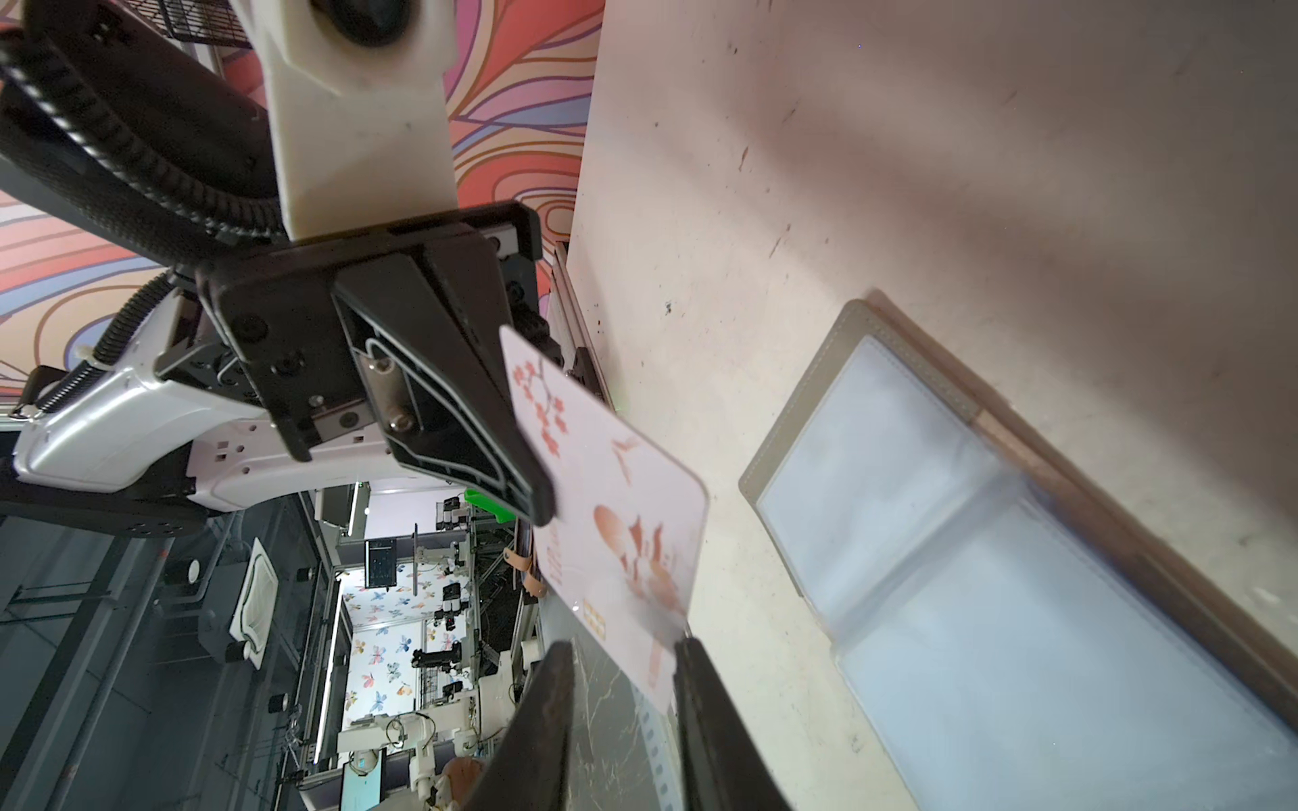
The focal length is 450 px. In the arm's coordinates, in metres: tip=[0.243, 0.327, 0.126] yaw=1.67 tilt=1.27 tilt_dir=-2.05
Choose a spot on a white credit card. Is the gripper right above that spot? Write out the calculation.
White credit card: pixel (617, 505)
Spot straight below the gripper: (652, 657)
Gap right in the image ≈ 0.008 m (as if seen from straight overhead; perspective puts the point's pixel left of the landing spot)
Gap up in the image ≈ 0.031 m
Image right, in the arm's axes = (cos(yaw), sin(yaw)) = (cos(1.67), sin(1.67)) = (-0.099, 0.995)
Image up, in the arm's axes = (-sin(yaw), cos(yaw)) = (-0.995, -0.099)
Move = gap right × image right + gap up × image up = 0.008 × (-0.099, 0.995) + 0.031 × (-0.995, -0.099) = (-0.032, 0.005) m
Target = tip + move = (0.243, 0.327) + (-0.032, 0.005) = (0.211, 0.332) m
Distance to move = √((-0.032)² + 0.005²) = 0.032 m
Lined up (within 0.02 m)? 0.032 ≥ 0.02, so no
